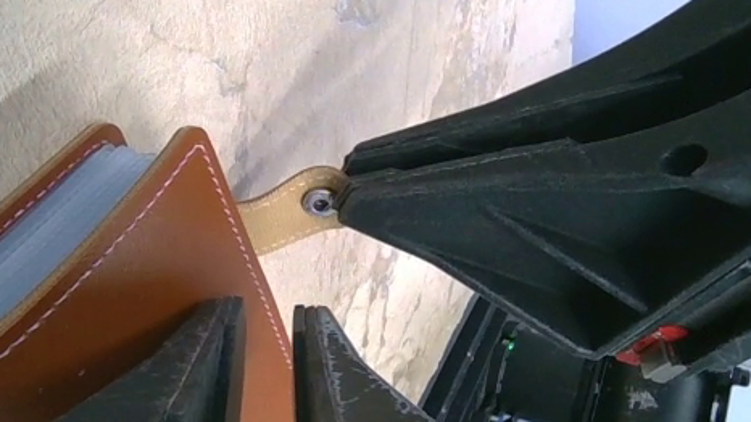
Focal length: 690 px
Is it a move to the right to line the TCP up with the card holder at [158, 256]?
no

